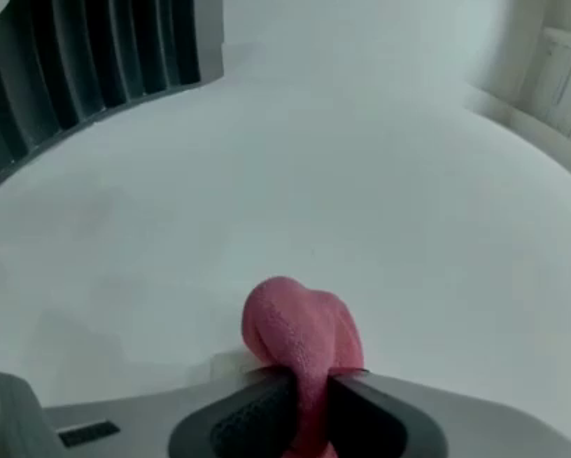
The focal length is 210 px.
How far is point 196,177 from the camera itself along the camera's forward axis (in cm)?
27.7

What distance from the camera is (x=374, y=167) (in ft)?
0.96

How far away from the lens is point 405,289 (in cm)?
14.3

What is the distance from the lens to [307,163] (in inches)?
11.69

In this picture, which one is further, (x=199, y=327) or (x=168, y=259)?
(x=168, y=259)

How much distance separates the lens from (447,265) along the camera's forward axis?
0.16m

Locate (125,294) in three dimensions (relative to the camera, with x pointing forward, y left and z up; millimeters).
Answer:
(146, 131, -49)

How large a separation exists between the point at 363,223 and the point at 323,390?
0.16 m

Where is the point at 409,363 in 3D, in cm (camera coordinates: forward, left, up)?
(10.1, -7.7, -8.4)

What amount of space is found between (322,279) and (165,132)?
1.678 ft

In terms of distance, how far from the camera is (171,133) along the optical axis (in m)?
0.44

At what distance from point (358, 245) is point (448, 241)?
10.4 centimetres

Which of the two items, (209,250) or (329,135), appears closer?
(209,250)

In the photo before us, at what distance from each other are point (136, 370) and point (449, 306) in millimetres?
231

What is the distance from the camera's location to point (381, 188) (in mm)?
250

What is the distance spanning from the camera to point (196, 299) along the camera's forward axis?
0.470 feet

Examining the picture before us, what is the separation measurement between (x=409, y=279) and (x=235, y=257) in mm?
145

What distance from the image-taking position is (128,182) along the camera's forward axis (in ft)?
0.93

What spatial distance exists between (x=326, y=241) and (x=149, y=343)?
15.9 cm

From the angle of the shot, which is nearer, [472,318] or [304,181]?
[472,318]

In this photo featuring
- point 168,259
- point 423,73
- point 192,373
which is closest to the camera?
point 192,373

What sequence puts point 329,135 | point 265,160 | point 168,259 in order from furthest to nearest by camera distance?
point 329,135, point 265,160, point 168,259

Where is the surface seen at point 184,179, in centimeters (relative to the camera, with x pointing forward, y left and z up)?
(27.4, 13.7, 6.7)
